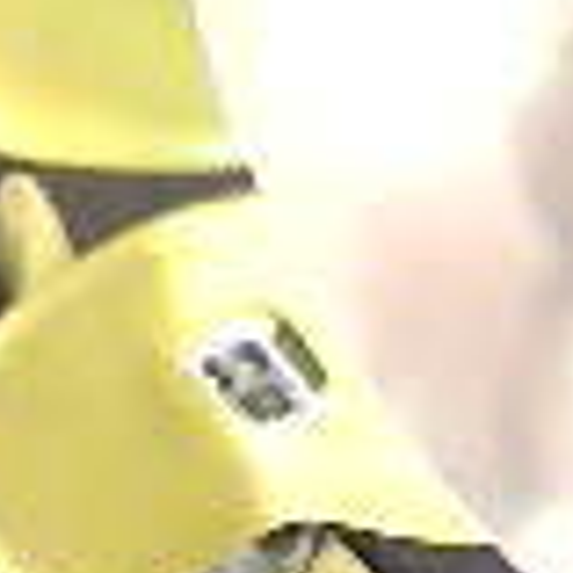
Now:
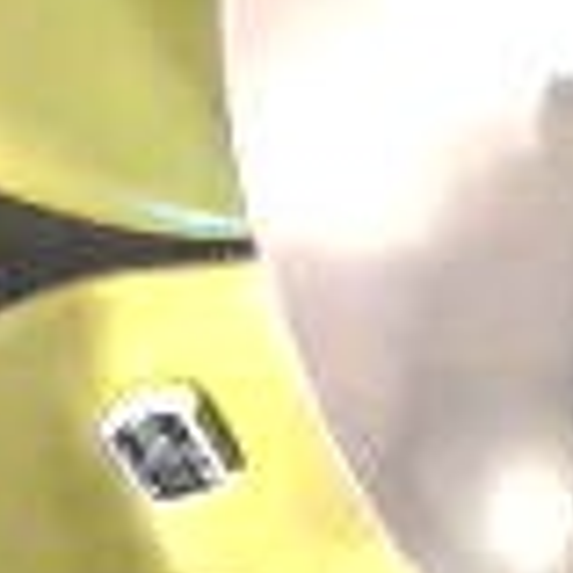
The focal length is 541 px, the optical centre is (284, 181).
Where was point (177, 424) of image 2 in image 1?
[258, 350]
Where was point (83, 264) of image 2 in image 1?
[152, 208]
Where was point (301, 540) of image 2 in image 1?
[391, 452]
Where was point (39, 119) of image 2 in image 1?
[49, 79]
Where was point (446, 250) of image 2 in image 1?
[454, 159]
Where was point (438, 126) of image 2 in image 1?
[427, 20]
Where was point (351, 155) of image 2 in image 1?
[339, 67]
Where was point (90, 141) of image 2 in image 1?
[104, 91]
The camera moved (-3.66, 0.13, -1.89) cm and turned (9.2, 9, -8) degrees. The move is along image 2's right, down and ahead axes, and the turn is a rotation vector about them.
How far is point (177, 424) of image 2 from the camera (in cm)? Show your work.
Match in image 1: (258, 350)
Lens distortion: too large to triangulate
Depth by eye ≈ 62.9 cm
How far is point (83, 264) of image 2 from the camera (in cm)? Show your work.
Match in image 1: (152, 208)
Lens distortion: too large to triangulate
Depth by eye ≈ 129.7 cm
